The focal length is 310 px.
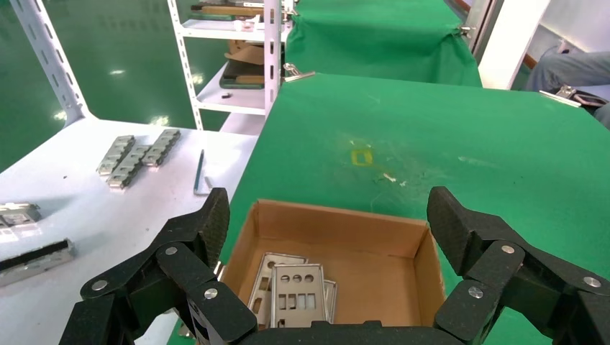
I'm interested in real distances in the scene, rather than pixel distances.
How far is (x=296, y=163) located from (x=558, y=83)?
6.234 ft

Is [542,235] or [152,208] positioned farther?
[152,208]

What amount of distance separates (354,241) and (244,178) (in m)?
0.174

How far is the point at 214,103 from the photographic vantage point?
4.833 ft

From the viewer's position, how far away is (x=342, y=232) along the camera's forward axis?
325 mm

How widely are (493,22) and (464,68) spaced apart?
2.034 feet

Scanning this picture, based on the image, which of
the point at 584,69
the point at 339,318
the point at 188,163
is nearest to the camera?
the point at 339,318

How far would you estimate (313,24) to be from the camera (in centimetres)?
105.9

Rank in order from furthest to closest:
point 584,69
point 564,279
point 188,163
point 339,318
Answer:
point 584,69, point 188,163, point 339,318, point 564,279

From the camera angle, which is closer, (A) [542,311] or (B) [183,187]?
(A) [542,311]

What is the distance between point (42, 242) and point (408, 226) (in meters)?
0.527

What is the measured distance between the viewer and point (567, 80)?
1649 millimetres

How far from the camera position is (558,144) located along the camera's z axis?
51.2 centimetres

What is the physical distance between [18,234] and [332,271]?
0.496 metres

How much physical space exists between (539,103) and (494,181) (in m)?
0.308

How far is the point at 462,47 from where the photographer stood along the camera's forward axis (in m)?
1.057

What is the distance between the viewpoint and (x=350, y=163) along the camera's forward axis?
0.451m

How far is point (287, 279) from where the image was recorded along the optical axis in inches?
11.29

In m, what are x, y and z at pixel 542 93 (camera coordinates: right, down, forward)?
(0.499, -0.175, 0.653)

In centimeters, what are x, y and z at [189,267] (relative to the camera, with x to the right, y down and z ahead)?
(-3.7, 2.9, 9.9)

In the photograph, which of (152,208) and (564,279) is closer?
(564,279)

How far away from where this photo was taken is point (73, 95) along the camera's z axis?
0.700 m

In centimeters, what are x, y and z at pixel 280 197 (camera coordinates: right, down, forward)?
(-3.1, 2.6, 39.6)
